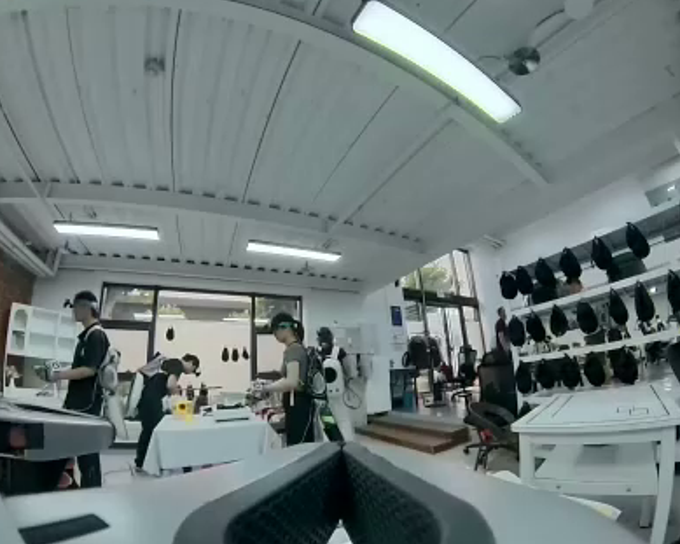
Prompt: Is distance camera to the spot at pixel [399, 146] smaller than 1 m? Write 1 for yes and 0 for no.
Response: 0

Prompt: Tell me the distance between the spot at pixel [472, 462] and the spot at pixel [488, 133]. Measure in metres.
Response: Close to 2.99 m.

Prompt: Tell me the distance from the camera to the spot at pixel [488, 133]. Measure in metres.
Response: The camera is 1.85 m from the spot at pixel [488, 133].

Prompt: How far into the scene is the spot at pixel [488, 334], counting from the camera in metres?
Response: Depth: 5.45 m.

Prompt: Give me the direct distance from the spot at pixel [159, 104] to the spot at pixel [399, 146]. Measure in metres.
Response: Estimated: 1.94 m.

